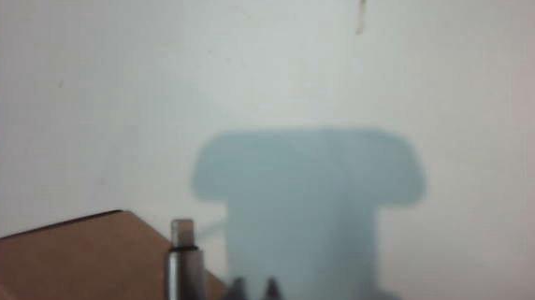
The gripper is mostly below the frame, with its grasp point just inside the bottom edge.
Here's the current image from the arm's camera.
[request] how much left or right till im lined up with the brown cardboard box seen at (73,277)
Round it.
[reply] left 6 centimetres
